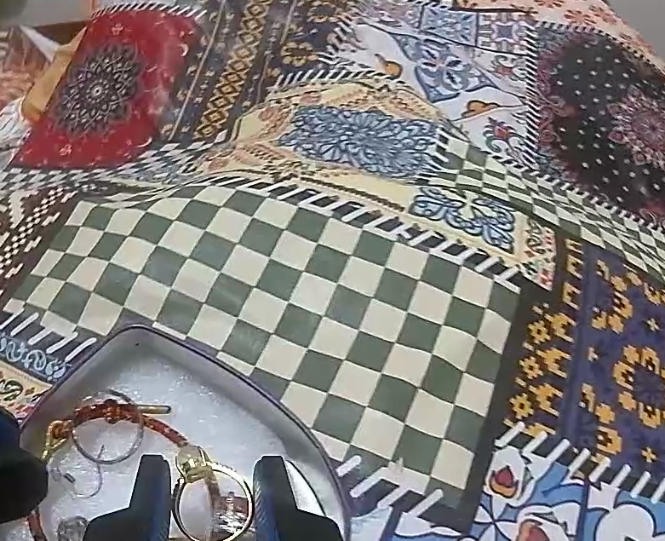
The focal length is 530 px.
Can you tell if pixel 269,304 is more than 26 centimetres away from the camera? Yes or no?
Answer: No.
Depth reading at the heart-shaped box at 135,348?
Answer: 15.2 centimetres.
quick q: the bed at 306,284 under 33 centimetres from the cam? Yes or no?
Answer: Yes.
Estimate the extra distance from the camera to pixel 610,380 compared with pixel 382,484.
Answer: 3.9 centimetres.
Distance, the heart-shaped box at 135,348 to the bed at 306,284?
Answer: 7.9 centimetres.
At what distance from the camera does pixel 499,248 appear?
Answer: 23.1 centimetres.
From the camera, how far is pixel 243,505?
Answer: 13.3 centimetres.
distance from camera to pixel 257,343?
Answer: 19.7 centimetres.
